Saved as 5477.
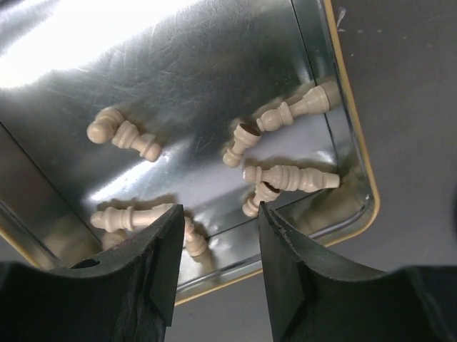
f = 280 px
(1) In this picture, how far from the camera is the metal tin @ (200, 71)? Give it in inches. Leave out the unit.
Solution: 6.4
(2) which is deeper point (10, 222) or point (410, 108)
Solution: point (410, 108)
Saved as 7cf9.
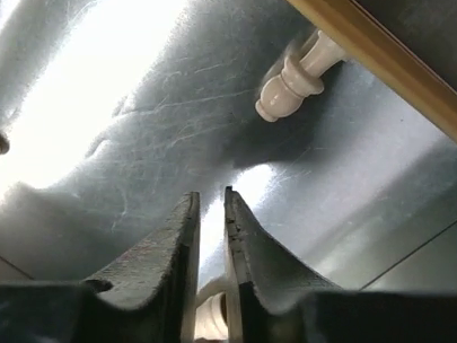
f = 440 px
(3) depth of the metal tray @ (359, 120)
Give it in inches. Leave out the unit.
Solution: 6.0
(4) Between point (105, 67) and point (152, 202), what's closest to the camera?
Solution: point (105, 67)
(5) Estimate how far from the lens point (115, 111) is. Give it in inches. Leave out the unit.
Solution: 6.4
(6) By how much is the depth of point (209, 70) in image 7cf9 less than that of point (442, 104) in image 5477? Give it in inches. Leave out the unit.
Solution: 1.5
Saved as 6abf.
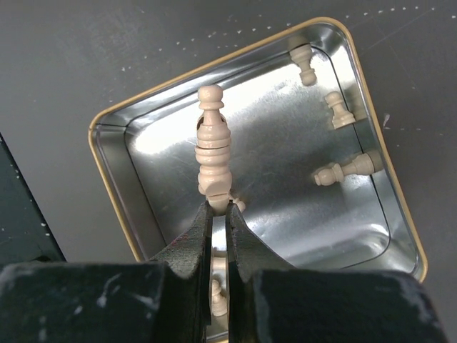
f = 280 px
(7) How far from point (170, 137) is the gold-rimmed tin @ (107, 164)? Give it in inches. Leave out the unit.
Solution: 2.3
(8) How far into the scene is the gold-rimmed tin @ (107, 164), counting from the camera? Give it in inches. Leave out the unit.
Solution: 7.8
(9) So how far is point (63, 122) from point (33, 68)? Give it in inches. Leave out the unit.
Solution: 2.1
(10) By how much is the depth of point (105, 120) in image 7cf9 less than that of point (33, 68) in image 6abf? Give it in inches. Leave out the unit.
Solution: 3.2
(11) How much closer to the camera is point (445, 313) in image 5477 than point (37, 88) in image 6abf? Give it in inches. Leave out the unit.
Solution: 8.6
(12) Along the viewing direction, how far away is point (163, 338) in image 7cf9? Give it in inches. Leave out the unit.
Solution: 2.4
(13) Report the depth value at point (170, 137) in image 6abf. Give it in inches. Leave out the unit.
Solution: 9.3
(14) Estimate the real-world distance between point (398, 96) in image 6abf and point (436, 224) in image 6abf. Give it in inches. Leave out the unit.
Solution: 4.3
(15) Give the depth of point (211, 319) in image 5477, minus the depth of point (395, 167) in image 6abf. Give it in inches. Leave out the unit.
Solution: 1.4
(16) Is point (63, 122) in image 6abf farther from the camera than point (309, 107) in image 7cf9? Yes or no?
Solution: yes
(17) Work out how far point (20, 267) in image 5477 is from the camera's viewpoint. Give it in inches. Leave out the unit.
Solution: 1.4
